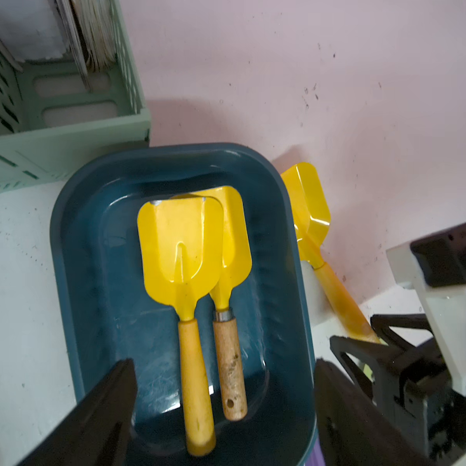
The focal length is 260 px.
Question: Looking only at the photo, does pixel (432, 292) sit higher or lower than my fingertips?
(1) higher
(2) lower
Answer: 1

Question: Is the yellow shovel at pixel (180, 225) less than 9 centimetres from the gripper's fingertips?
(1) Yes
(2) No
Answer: 2

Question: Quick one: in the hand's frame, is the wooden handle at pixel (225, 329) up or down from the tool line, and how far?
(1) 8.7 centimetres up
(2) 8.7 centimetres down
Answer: 2

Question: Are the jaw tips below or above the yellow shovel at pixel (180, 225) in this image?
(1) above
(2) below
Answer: 2

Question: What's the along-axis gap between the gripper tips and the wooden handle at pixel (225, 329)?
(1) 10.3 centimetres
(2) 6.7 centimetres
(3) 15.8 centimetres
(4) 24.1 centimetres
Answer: 1

